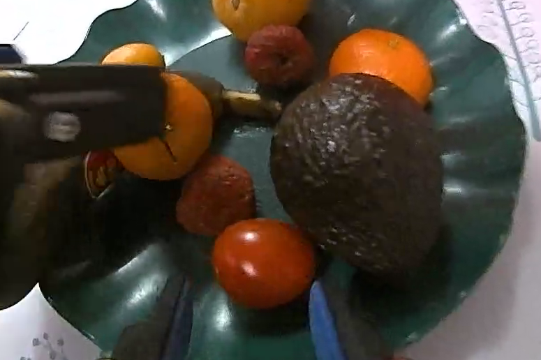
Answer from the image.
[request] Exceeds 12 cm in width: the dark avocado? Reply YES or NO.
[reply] NO
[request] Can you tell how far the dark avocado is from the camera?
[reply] 12.4 cm
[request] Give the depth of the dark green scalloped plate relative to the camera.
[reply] 14.0 cm
